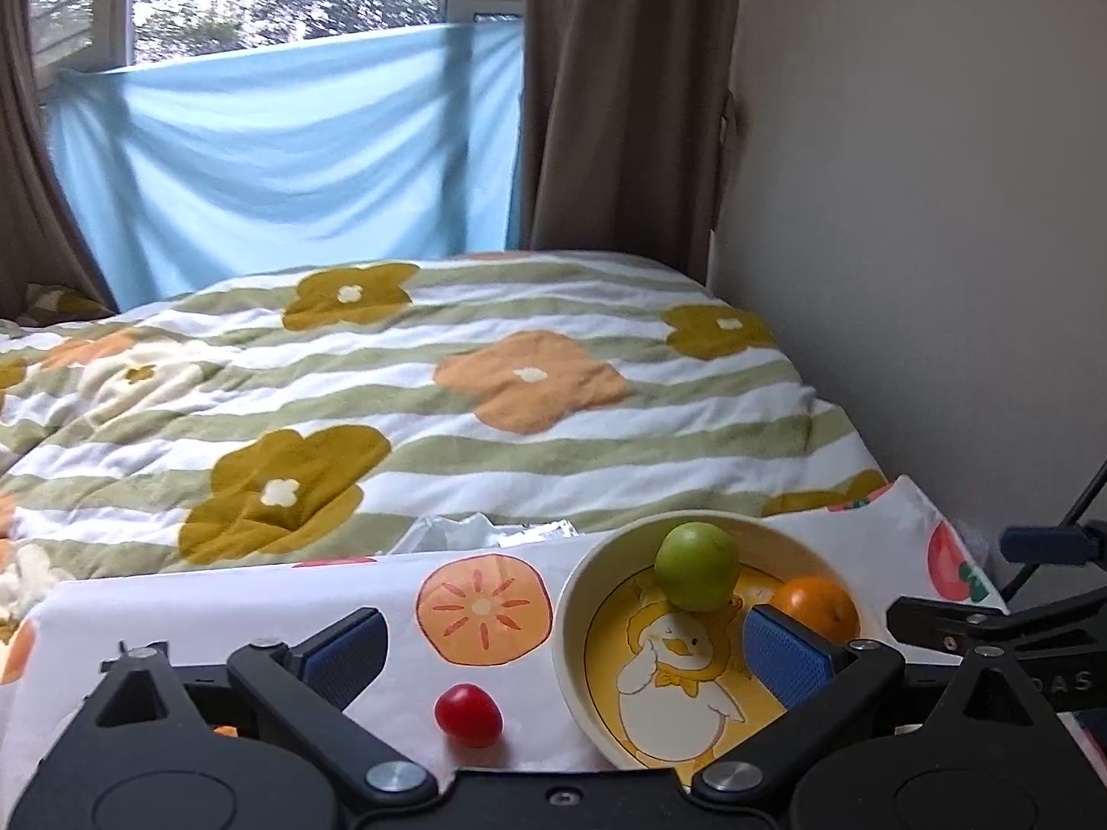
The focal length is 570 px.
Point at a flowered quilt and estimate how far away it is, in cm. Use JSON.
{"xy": [296, 413], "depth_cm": 76.5}
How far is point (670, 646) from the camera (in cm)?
32.1
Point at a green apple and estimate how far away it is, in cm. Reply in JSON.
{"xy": [699, 559], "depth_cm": 32.4}
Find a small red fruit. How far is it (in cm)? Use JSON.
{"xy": [466, 714], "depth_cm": 26.6}
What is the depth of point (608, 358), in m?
0.935
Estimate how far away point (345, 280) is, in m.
1.078
